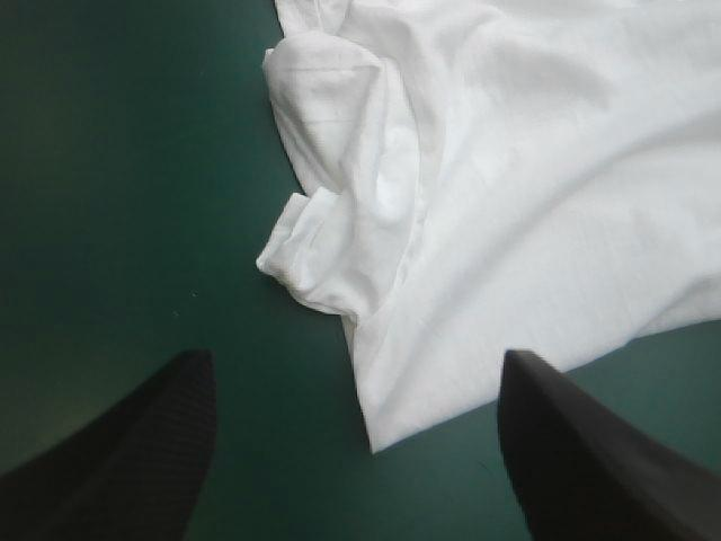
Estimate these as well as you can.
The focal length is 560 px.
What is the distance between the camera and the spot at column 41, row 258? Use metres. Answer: ~0.303 m
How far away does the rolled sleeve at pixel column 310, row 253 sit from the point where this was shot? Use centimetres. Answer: ~28.3 cm
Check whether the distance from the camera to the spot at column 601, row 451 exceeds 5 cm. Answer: Yes
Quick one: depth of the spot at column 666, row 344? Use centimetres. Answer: ~30.7 cm
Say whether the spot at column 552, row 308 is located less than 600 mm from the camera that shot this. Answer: Yes
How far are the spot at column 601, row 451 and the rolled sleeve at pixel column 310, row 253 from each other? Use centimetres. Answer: ~21.3 cm
